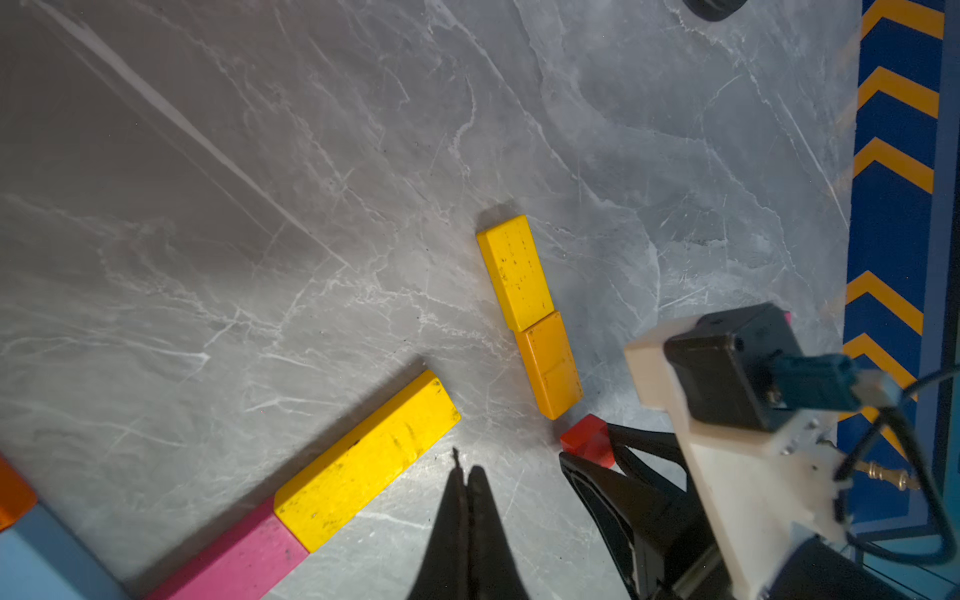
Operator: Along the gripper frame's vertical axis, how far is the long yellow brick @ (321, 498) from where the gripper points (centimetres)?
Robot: The gripper should go 6.4 centimetres down.
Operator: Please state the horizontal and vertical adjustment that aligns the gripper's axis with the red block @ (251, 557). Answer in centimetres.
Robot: The gripper should go 9.6 centimetres to the left and 7.5 centimetres down.
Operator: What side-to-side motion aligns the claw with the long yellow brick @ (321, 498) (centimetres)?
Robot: Should be 7.0 centimetres to the left.
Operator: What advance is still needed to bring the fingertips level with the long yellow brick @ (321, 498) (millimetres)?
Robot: 39 millimetres in the pointing direction.
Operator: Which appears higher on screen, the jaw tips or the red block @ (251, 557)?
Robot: In the 2D image, the jaw tips appear higher than the red block @ (251, 557).
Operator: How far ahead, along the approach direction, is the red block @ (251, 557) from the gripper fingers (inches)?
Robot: 0.8 inches more.
